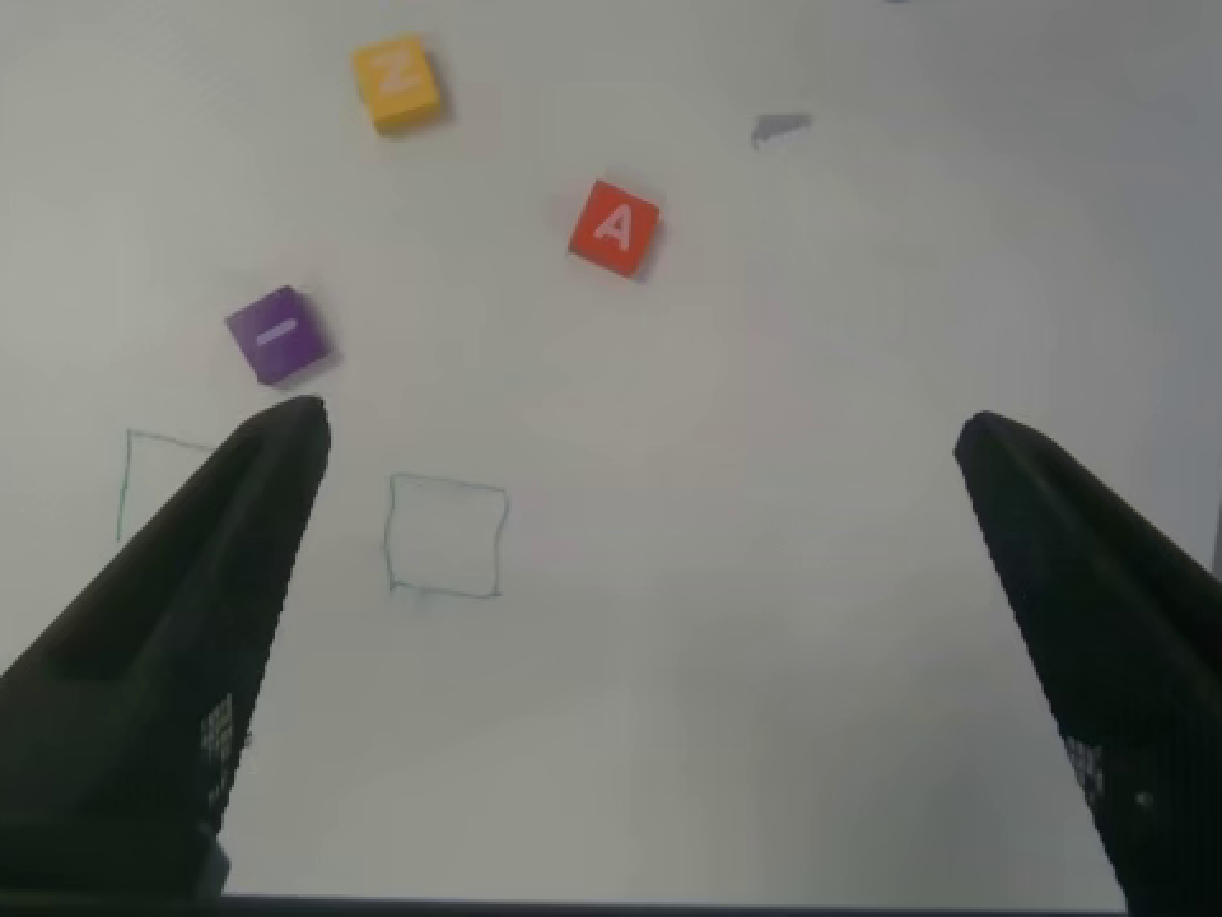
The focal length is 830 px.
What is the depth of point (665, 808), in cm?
37.0
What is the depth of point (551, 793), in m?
0.365
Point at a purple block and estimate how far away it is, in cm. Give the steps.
Position in the image: (273, 329)
Edges: (260, 302), (296, 369)
Apparent size = √((296 − 260)² + (369 − 302)²) = 76 px
Real size ≈ 3.0 cm
Distance from the camera = focal length × real size ÷ apparent size = 830 × 3.0 ÷ 76 = 32.8 cm
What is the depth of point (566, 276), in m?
0.362
